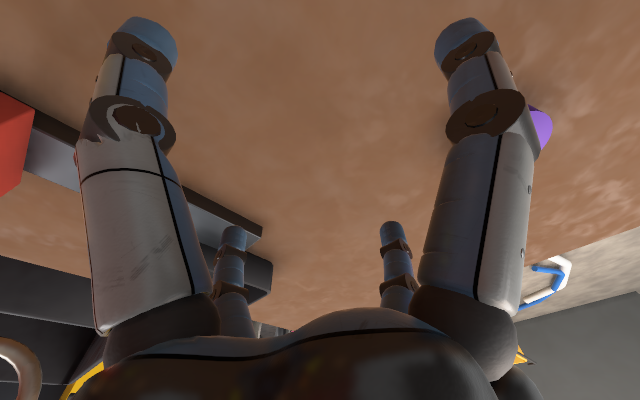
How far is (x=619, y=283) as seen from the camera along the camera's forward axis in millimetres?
2424

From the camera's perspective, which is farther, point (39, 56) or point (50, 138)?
point (50, 138)

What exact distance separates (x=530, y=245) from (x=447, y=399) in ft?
1.61

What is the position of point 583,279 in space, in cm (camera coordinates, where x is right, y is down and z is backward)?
(266.5, 80.4, -230.8)

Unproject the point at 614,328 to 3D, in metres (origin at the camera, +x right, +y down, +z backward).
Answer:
(3.311, 1.445, -2.566)

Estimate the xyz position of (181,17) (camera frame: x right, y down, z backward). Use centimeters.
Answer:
(-9.5, -12.5, -15.6)

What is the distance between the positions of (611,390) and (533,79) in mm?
4178

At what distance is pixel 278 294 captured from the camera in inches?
17.94

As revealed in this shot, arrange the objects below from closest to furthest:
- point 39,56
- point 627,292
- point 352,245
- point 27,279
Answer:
point 39,56
point 352,245
point 27,279
point 627,292

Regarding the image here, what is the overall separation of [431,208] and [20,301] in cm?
71.3

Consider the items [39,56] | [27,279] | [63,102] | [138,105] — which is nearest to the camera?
[138,105]

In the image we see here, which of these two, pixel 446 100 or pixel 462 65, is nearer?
pixel 462 65

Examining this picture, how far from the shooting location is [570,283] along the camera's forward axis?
92.89 inches

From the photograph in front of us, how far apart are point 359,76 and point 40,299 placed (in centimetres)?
66.9

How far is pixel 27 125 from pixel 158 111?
8.35 inches

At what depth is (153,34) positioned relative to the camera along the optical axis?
0.263 feet

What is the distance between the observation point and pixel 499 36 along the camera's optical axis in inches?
6.83

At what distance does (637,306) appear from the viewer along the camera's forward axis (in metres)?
2.53

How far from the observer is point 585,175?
27.7 cm

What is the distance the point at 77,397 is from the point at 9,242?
0.47 metres

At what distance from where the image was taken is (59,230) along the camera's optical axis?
296mm

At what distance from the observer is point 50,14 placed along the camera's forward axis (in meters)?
0.15
